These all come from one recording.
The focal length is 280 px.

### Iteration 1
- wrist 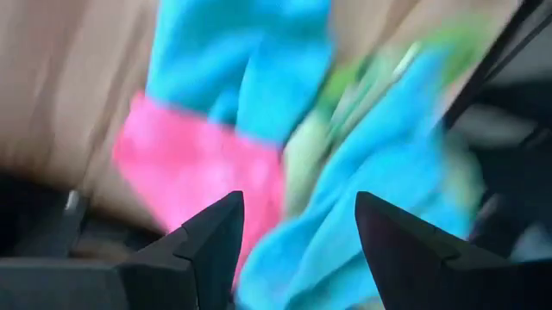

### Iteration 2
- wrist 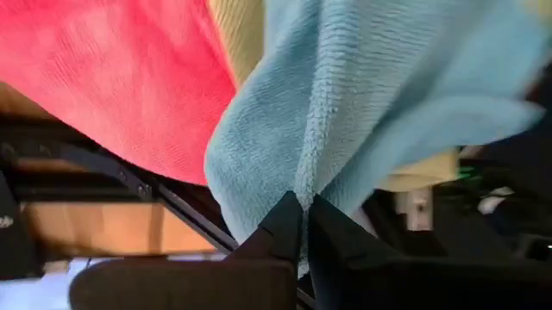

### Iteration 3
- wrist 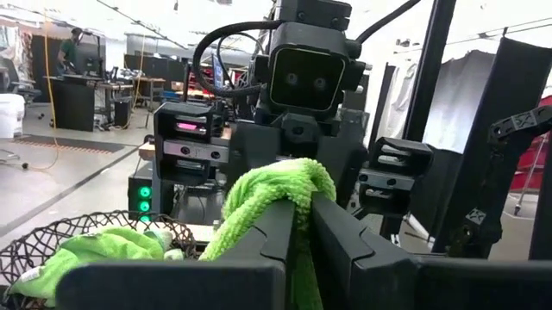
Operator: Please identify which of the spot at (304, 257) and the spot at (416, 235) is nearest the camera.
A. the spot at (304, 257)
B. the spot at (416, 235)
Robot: A. the spot at (304, 257)
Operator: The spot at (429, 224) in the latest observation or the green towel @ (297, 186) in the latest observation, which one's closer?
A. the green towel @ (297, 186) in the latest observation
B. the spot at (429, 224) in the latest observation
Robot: A. the green towel @ (297, 186) in the latest observation
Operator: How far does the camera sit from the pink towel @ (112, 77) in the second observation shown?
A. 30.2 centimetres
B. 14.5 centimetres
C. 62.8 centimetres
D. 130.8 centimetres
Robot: B. 14.5 centimetres
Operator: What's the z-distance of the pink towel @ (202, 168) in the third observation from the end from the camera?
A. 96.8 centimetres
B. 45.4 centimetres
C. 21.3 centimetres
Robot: C. 21.3 centimetres
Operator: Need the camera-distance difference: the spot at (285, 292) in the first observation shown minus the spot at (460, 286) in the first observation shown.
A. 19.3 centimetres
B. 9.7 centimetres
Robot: A. 19.3 centimetres
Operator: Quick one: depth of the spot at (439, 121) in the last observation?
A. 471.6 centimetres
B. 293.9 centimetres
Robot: B. 293.9 centimetres
